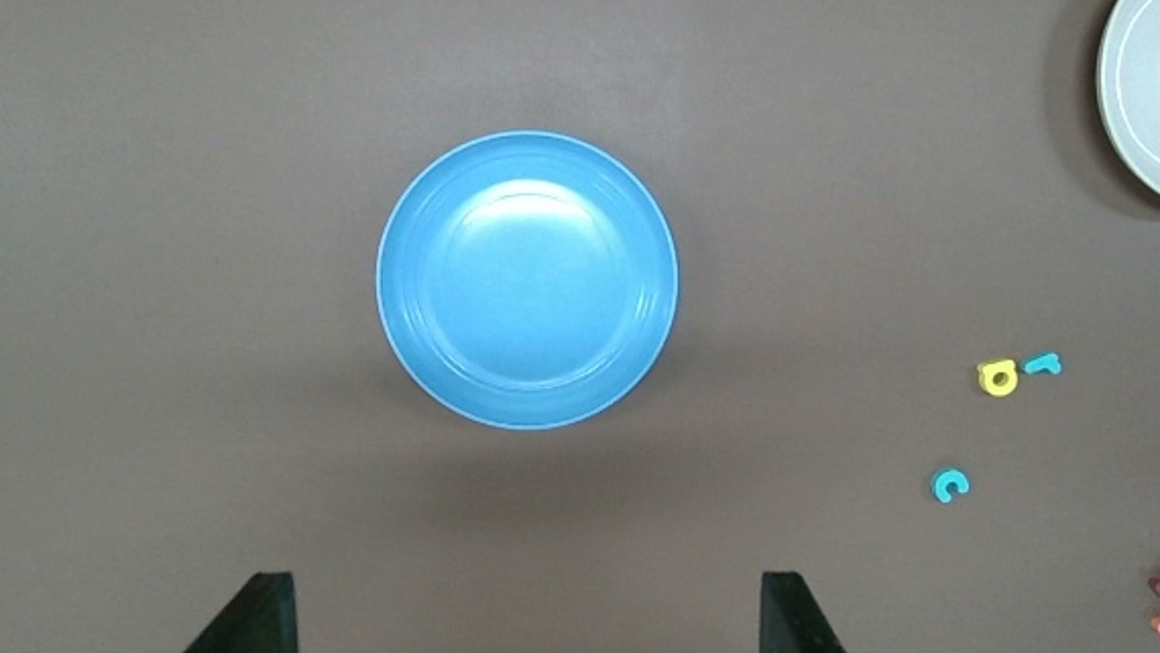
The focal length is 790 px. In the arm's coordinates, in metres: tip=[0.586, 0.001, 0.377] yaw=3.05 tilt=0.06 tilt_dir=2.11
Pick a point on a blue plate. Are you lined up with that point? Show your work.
Blue plate: pixel (526, 279)
Going straight down, the gripper lands at: (547, 309)
Error right in the picture ~ -0.014 m
Error up in the picture ~ 0.021 m
Picture right, in the arm's axes = (cos(yaw), sin(yaw)) = (cos(3.05), sin(3.05)) = (-0.996, 0.091)
Picture up, in the arm's axes = (-sin(yaw), cos(yaw)) = (-0.091, -0.996)
Move = error right * picture right + error up * picture up = -0.014 * (-0.996, 0.091) + 0.021 * (-0.091, -0.996) = (0.012, -0.022) m
New position = tip + move = (0.586, 0.001) + (0.012, -0.022) = (0.598, -0.021) m
Distance to move = sqrt(0.012**2 + (-0.022)**2) = 0.025 m
Lined up (within 0.02 m)? 0.025 >= 0.02, so no
